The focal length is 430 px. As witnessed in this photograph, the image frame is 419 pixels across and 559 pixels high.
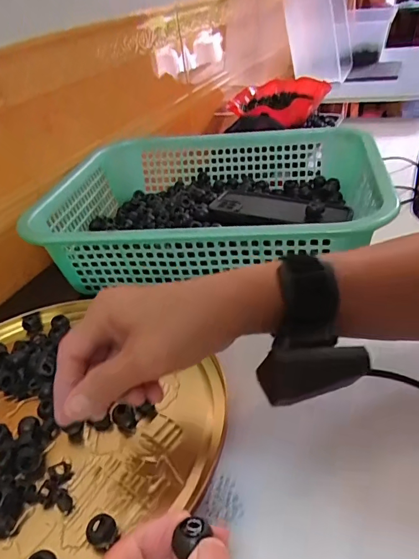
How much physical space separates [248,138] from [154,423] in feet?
1.41

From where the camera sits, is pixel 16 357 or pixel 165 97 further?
pixel 165 97

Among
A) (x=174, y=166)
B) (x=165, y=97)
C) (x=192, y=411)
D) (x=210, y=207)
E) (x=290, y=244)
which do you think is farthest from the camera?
(x=165, y=97)

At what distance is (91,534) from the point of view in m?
0.26

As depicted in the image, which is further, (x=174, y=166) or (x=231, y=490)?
(x=174, y=166)

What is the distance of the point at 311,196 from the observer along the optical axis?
0.58 meters

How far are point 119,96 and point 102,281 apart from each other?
30.89 inches

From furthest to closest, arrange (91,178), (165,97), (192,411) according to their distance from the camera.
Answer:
1. (165,97)
2. (91,178)
3. (192,411)

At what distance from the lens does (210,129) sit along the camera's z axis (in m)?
1.12

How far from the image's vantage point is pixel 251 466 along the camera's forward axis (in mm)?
298

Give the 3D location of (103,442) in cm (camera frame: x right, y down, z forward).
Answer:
(-8.1, 12.4, 33.0)

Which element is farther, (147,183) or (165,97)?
(165,97)

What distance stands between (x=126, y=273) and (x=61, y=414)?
21.0 cm

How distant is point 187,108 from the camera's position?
1.04 metres

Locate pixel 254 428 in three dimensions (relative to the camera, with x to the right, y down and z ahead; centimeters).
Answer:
(3.3, 10.9, 31.8)

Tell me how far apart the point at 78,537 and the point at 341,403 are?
20.1 cm

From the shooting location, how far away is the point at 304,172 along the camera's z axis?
0.63 meters

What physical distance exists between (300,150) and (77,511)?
517mm

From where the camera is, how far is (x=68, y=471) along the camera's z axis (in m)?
0.31

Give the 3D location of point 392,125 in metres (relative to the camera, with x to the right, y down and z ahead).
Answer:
(0.556, -0.468, 1.314)

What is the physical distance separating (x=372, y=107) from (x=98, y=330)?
4.245ft

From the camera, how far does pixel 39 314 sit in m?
0.47

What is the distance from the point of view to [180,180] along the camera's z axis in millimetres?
660
